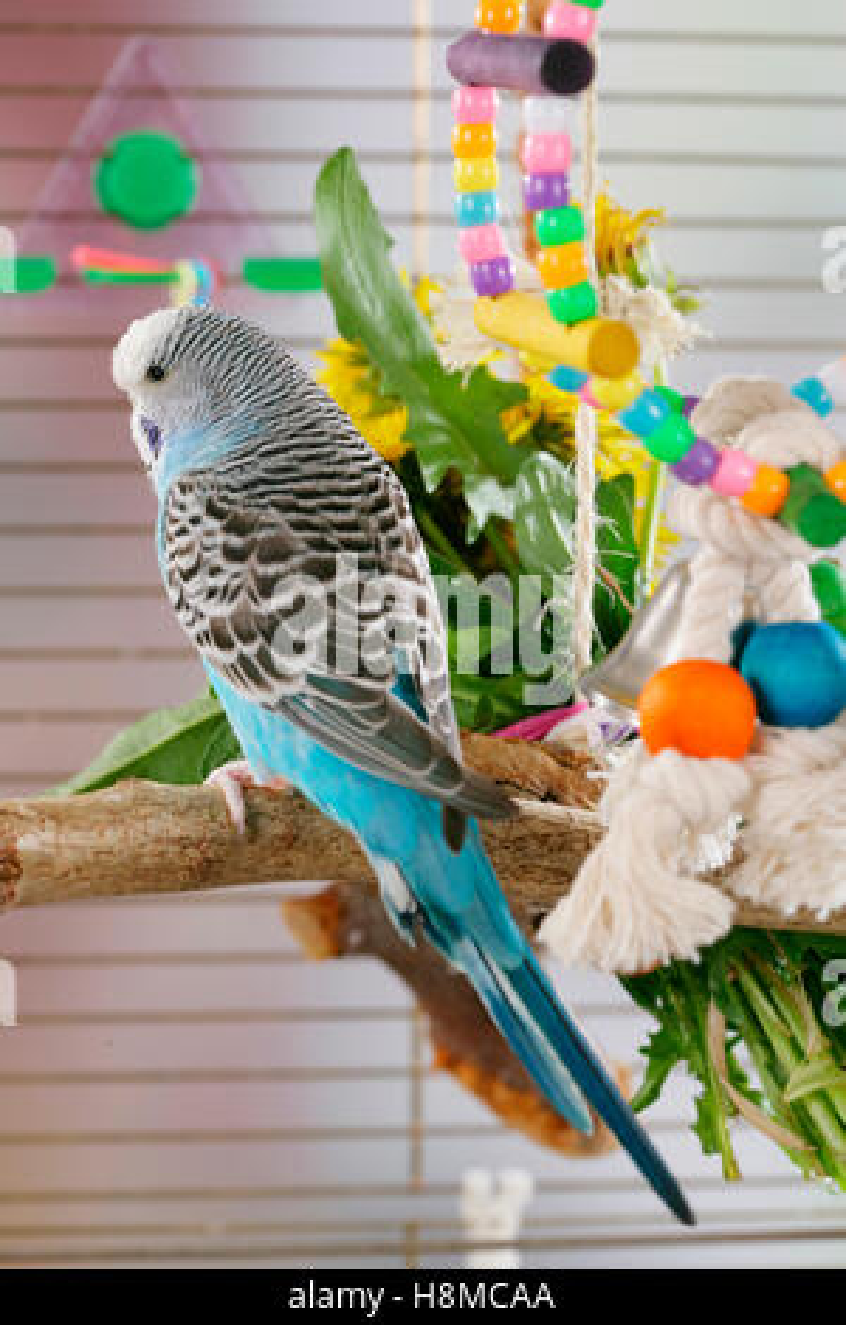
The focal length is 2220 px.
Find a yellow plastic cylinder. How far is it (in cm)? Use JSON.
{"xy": [559, 339], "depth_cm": 35.5}
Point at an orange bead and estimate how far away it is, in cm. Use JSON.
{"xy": [697, 711], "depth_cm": 34.7}
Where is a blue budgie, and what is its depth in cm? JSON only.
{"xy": [300, 646], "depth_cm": 41.2}
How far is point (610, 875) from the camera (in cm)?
34.6
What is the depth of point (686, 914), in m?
0.35
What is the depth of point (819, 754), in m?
0.35
